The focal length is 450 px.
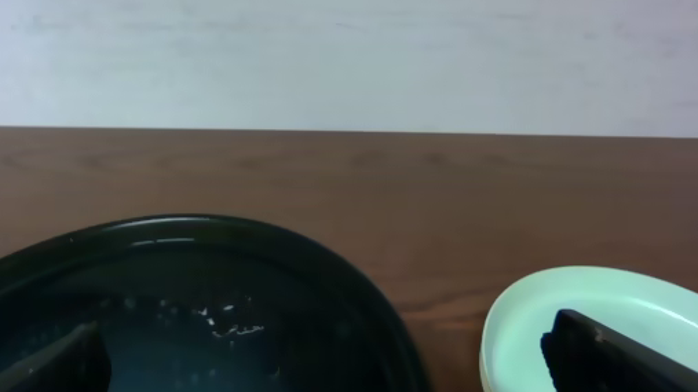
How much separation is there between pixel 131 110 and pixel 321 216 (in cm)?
34.2

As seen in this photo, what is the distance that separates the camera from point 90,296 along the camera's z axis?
0.324 metres

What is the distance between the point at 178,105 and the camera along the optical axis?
59.0 cm

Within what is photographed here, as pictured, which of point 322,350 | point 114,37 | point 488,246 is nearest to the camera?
point 322,350

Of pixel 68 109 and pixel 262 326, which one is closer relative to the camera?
pixel 262 326

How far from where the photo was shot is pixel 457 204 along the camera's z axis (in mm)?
467

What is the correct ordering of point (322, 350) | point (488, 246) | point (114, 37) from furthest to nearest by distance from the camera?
1. point (114, 37)
2. point (488, 246)
3. point (322, 350)

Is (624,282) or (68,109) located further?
(68,109)

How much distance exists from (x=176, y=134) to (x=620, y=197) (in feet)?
1.767

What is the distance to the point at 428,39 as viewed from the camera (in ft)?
1.838

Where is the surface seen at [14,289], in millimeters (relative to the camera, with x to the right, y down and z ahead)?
(-260, 73, 326)

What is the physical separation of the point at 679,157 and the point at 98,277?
2.172 ft

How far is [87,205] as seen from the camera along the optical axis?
43.7 cm

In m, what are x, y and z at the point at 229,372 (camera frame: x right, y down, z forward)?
(-0.075, 0.110, 0.275)

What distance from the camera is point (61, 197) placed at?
44.8cm

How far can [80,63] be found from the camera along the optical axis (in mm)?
558

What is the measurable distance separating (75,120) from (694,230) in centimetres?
73.8

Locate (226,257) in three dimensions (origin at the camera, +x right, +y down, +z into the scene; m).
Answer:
(-0.103, 0.052, 0.368)

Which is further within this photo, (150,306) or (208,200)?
(208,200)

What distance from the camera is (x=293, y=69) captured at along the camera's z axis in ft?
1.875

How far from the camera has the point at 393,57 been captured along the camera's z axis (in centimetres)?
57.0

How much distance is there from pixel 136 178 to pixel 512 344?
411mm

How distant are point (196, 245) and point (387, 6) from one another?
0.362 metres
